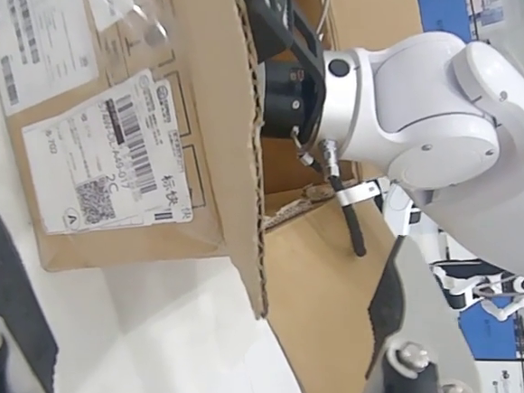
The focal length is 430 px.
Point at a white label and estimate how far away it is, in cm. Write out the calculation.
Pixel: (104, 163)
Opposite edges: (94, 97), (120, 226)
Apparent span = sqrt((120 - 94)^2 + (226 - 97)^2) = 132 px
Actual span ≈ 7.7 cm
Distance = focal length * actual span / apparent span = 430 * 7.7 / 132 = 25.1 cm
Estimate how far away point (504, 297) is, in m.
4.815
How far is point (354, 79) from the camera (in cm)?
28.3
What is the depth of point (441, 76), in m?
0.282
